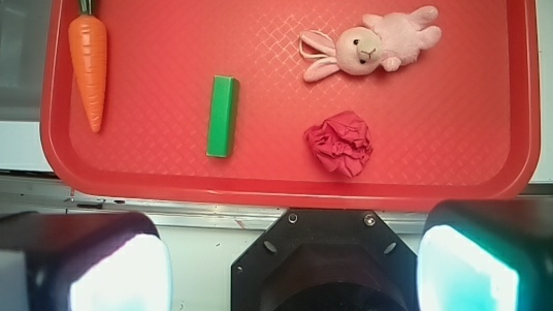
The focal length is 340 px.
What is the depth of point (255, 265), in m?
0.263
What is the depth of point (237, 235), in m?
0.288
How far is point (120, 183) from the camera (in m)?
0.283
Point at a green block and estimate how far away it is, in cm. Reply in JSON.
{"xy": [223, 117], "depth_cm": 26.7}
